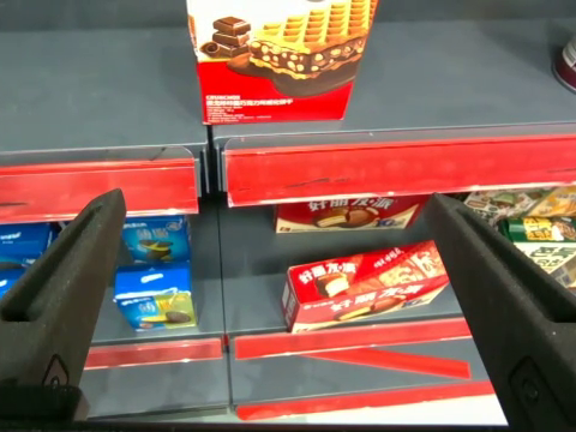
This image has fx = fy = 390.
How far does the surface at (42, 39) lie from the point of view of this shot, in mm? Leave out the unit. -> 310
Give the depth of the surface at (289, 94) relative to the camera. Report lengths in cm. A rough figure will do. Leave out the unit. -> 24
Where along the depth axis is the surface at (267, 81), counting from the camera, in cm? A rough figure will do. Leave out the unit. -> 23
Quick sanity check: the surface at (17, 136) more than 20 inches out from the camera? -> no
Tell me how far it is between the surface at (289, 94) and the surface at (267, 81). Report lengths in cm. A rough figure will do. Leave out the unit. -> 2
